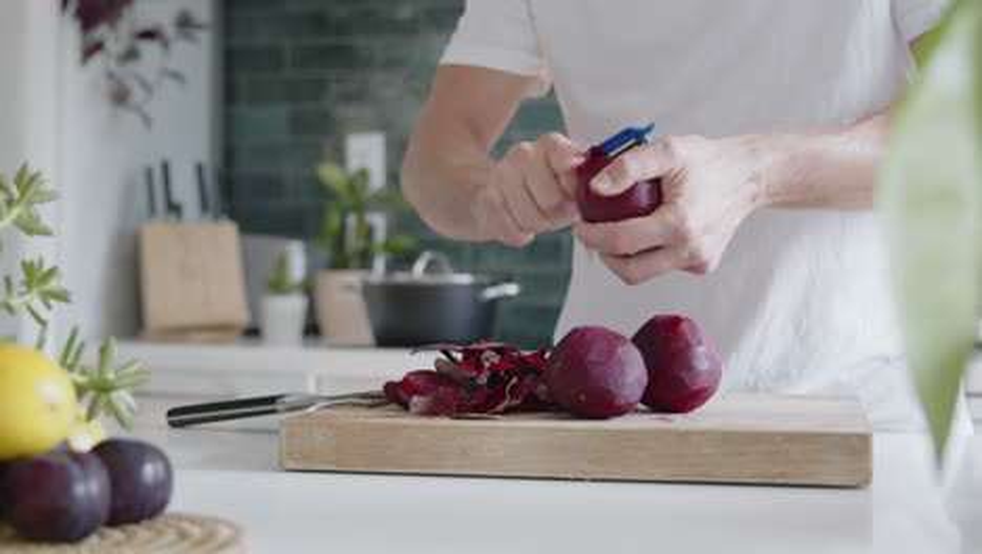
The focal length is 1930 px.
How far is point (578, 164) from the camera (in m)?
1.639
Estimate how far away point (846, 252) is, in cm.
184.4
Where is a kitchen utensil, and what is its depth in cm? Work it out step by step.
Position in the image: (599, 441)
Edge pixels: (280, 441), (871, 441)
Size in the image = 871 - 280 = 591 px
Real size: about 44.4 cm
Depth = focal length * real size / size in the image = 1930 * 44.4 / 591 = 145.0 cm
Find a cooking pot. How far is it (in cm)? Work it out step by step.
Position in the image: (433, 303)
Edge pixels: (366, 305), (519, 290)
Size in the image = sqrt((519 - 366)^2 + (305 - 290)^2) = 154 px
Real size: about 22.3 cm
Depth = focal length * real size / size in the image = 1930 * 22.3 / 154 = 279.5 cm
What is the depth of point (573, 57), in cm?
197.8
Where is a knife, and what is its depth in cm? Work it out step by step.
Position in the image: (259, 408)
Edge pixels: (168, 416), (380, 393)
Size in the image = sqrt((380 - 168)^2 + (416 - 393)^2) = 213 px
Real size: about 17.2 cm
Depth = focal length * real size / size in the image = 1930 * 17.2 / 213 = 155.8 cm
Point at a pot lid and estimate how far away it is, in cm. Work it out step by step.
Position in the image: (429, 273)
Edge pixels: (366, 280), (492, 278)
Size in the image = sqrt((492 - 366)^2 + (280 - 278)^2) = 126 px
Real size: about 20.9 cm
Depth = focal length * real size / size in the image = 1930 * 20.9 / 126 = 320.1 cm
